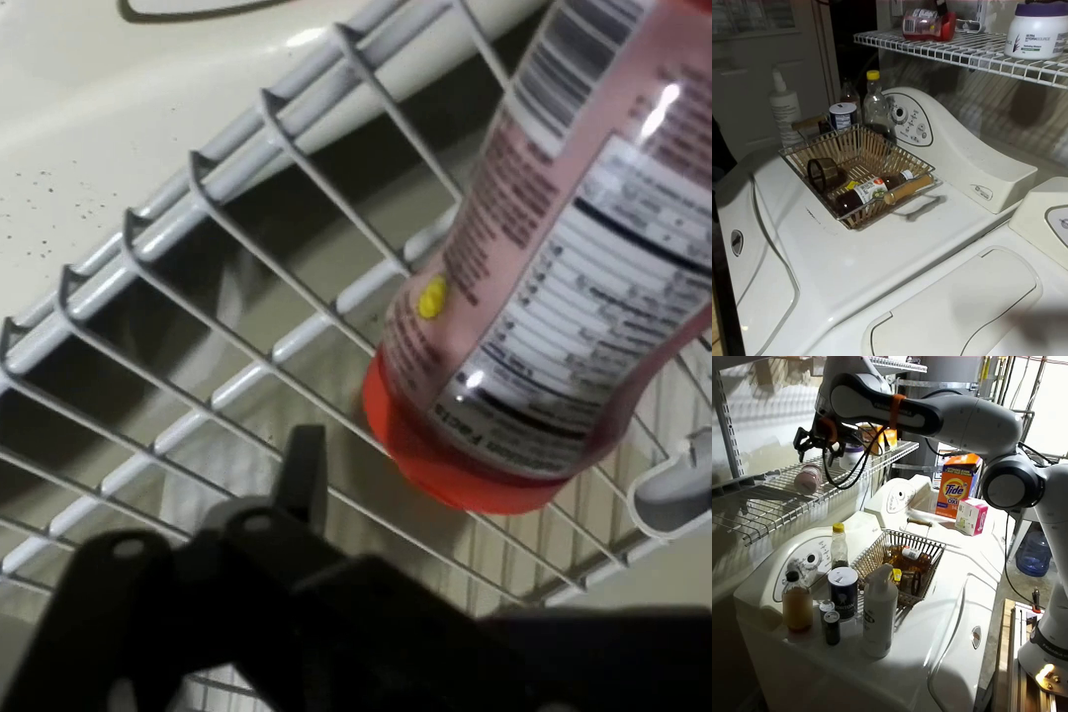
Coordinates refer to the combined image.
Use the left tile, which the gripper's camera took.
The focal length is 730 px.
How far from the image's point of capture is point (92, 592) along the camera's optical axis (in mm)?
98

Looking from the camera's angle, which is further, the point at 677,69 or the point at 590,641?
the point at 677,69

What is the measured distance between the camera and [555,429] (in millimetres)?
166

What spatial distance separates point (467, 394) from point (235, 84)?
249mm

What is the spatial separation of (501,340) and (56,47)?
33.8cm

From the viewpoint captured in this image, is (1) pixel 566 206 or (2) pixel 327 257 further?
(2) pixel 327 257

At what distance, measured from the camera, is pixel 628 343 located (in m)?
0.151

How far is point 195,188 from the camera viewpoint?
184 mm

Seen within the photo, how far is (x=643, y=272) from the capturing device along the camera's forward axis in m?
0.140

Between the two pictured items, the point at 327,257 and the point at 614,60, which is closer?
the point at 614,60

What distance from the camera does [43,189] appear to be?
40.7 centimetres

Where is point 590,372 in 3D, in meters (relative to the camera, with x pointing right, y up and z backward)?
(0.052, -0.004, -0.157)

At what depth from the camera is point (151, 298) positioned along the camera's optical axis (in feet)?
2.860

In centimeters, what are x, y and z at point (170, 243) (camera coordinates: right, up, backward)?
(-4.8, 2.9, -18.9)

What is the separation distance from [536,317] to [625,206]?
0.030 metres

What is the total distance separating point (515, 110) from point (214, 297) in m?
0.718

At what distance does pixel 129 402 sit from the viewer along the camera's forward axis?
84.2cm
